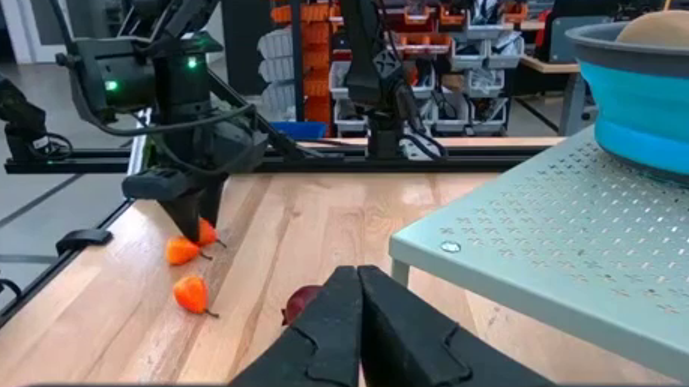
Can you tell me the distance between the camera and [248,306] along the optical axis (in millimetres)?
443

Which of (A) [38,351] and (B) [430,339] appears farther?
(A) [38,351]

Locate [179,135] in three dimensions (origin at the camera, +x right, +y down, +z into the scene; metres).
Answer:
(-0.166, -0.058, 0.475)

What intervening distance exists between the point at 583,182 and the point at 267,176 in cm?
52.7

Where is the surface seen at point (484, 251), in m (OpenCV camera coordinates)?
(0.065, 0.027, 0.231)

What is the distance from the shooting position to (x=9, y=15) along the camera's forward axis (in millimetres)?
4613

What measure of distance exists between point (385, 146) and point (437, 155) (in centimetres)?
8.7

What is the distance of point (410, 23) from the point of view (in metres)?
2.28

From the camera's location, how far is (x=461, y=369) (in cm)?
6.2

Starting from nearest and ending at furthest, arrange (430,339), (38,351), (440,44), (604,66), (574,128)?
(430,339)
(604,66)
(38,351)
(440,44)
(574,128)

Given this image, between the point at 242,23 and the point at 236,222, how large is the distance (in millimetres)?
3713

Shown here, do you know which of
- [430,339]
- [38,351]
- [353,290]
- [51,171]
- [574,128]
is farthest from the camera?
[574,128]

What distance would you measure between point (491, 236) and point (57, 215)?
2.87m

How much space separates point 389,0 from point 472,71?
0.50 metres

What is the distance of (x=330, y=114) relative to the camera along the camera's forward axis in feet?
8.78

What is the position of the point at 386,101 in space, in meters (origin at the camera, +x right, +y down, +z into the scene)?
(0.060, -0.135, 0.718)

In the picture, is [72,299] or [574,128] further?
[574,128]

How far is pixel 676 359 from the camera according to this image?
17.1 centimetres

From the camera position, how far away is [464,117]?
238.0 cm

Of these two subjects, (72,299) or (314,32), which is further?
(314,32)

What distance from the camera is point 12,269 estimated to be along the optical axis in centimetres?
204.0

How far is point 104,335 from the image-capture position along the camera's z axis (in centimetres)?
40.2

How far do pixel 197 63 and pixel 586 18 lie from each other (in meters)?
2.20
